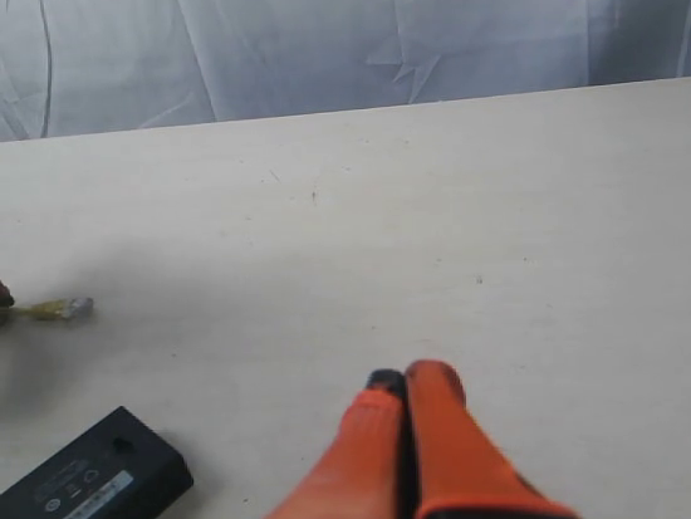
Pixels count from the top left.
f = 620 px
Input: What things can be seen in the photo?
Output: There is a black block with a white label, a small thin yellowish item with a pale tip, orange gripper fingers, a pale tabletop and a grey-blue sheet behind it.
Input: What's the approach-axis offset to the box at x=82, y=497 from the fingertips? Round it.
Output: ~13 cm
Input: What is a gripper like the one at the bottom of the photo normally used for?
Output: It is normally used for grasping and holding objects.
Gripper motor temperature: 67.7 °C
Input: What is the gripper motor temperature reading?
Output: 67.7 °C
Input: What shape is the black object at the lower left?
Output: It is a rectangular block.
